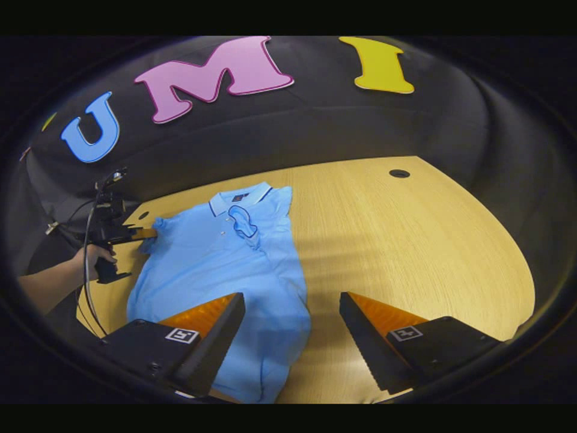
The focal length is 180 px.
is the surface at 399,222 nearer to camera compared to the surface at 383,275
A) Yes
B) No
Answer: B
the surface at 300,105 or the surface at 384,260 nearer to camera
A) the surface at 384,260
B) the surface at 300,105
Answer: A
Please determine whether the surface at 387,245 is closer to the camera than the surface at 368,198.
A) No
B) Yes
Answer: B
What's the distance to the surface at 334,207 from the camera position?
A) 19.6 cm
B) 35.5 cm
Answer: B
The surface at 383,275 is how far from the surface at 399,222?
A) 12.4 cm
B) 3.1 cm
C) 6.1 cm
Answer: A
